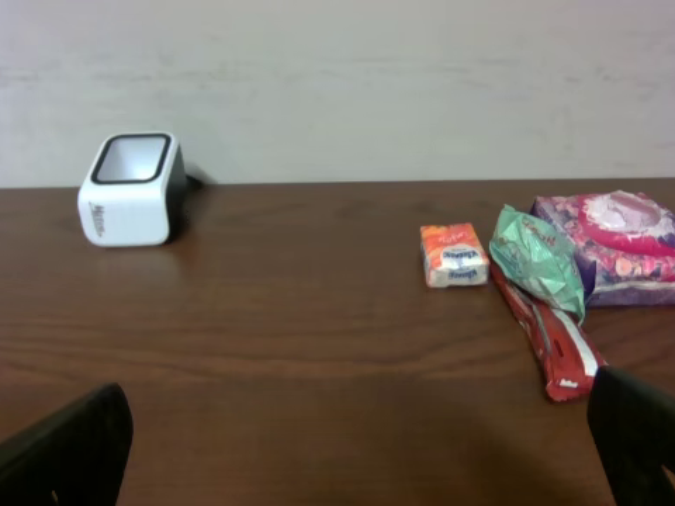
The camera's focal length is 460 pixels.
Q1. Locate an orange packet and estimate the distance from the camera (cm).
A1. (452, 256), 39.6cm

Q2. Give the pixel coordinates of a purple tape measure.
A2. The camera can't see the purple tape measure from here.

